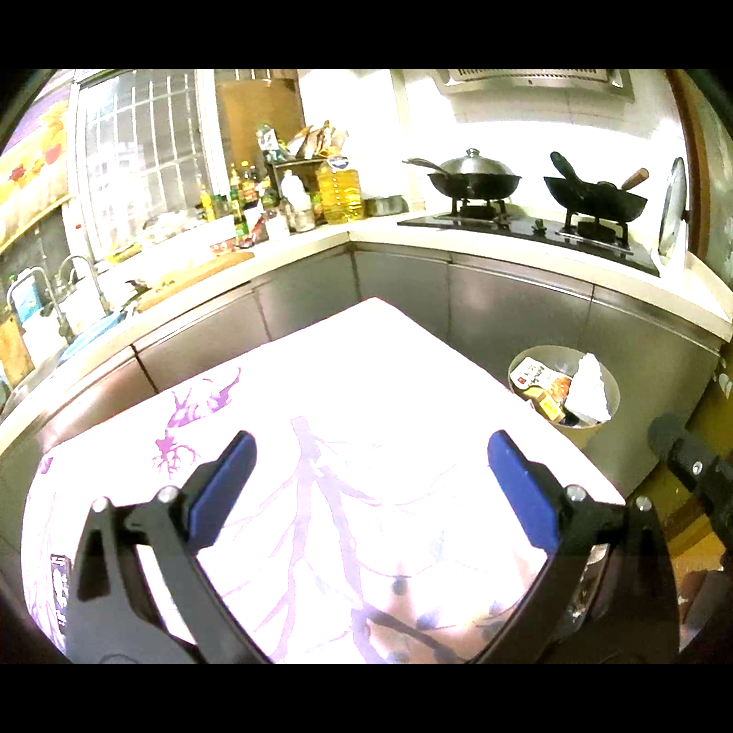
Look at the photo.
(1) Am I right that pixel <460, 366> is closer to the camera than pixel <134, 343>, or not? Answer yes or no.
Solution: yes
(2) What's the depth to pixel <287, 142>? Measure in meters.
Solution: approx. 1.002 meters
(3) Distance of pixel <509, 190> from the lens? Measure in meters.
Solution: approx. 0.666 meters
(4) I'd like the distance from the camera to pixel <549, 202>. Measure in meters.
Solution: approx. 0.773 meters
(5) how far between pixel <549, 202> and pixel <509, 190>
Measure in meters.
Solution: approx. 0.282 meters
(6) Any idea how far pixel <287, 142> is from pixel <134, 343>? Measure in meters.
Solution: approx. 1.112 meters
